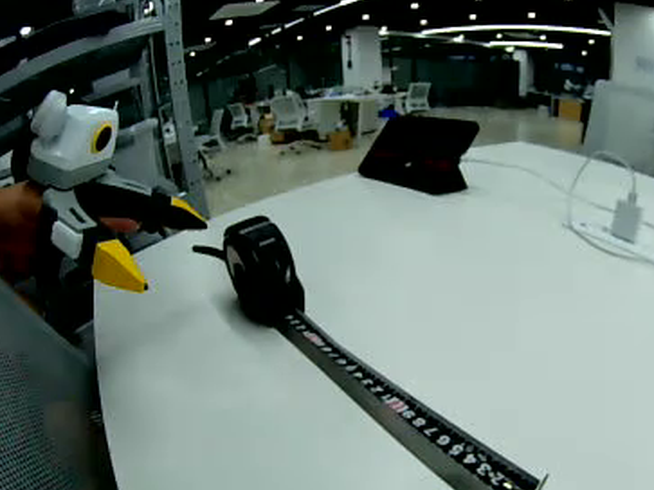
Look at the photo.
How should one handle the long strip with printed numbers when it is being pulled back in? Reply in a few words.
Guide it in slowly, fingers off edges.
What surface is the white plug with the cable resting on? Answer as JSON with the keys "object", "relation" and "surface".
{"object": "white plug with cable", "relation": "on", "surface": "white table"}
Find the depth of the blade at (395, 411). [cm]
20.7 centimeters
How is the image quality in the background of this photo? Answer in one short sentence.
The background is soft and lacking in fine detail.
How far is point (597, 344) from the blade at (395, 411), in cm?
18.0 centimeters
